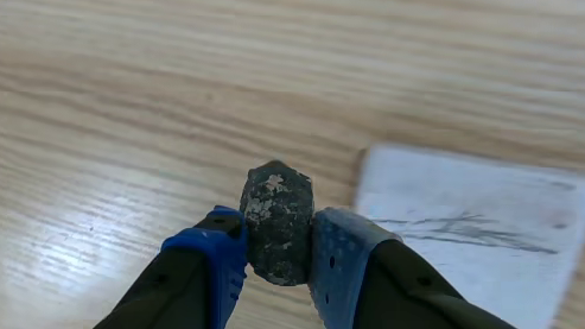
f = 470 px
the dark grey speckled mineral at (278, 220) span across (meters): 0.020
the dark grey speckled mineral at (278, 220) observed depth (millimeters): 138
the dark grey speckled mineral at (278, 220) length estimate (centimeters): 3.8
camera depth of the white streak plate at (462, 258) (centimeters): 13.6
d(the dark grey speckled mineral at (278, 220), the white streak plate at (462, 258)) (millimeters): 55
